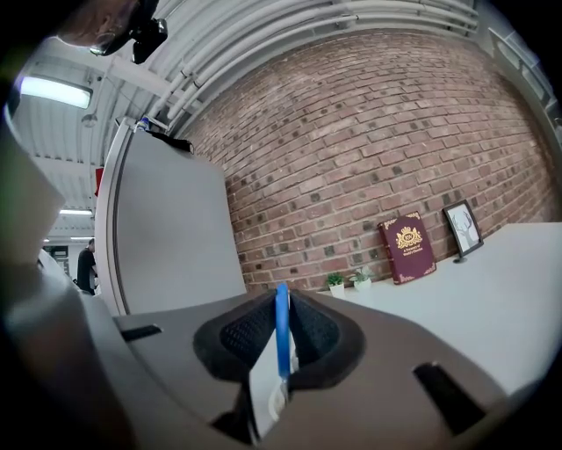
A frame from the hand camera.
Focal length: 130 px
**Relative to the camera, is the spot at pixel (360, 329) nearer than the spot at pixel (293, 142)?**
Yep

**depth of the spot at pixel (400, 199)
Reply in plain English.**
The spot at pixel (400, 199) sits about 41.8 centimeters away.

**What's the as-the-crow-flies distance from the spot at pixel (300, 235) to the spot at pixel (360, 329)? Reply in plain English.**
That's roughly 54.1 centimeters.

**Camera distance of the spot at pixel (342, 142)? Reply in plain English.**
Estimated at 51.1 centimeters.

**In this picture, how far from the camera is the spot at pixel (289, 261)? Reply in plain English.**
I'd estimate 60.1 centimeters.

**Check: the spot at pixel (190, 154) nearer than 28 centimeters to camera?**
Nope

